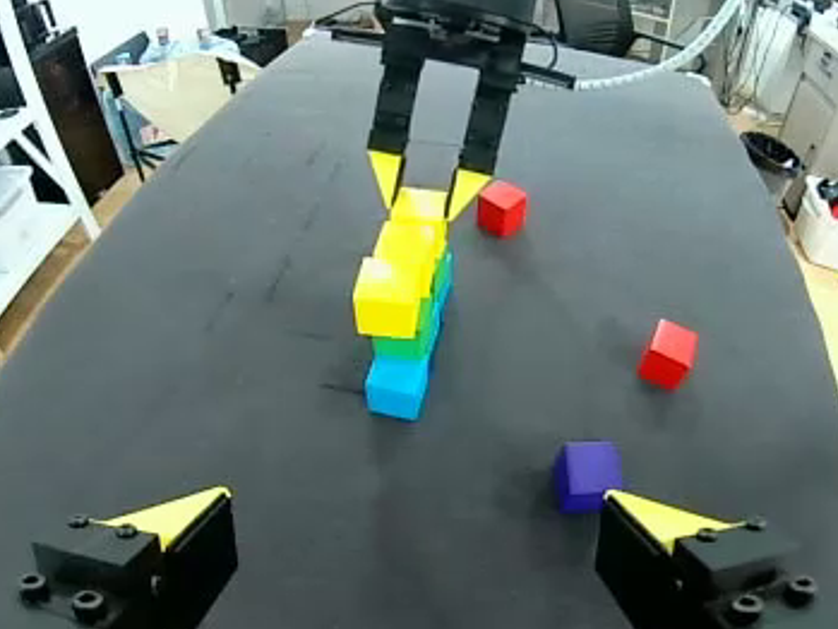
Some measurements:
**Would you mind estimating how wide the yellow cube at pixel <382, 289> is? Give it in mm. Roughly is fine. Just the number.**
32

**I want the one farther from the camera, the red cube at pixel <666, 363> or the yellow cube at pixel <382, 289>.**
red cube

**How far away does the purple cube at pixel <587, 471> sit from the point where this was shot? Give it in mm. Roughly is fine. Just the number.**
247

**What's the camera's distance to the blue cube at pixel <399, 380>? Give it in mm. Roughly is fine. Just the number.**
285

